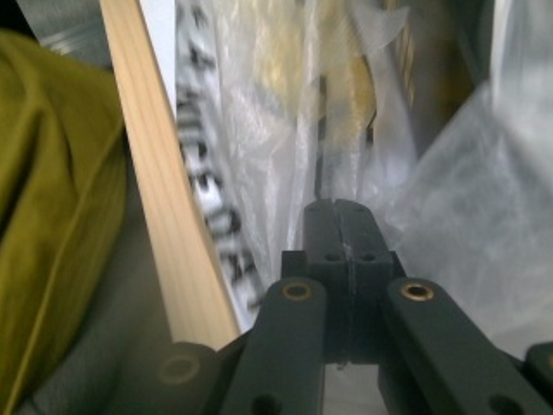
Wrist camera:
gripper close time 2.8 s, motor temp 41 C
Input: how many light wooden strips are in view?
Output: one
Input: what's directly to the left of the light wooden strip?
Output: olive-green fabric
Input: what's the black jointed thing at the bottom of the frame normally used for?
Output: gripping and picking up objects
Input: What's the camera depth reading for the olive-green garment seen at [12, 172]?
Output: Approximately 21.3 cm.
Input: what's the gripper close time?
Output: 2.8 s
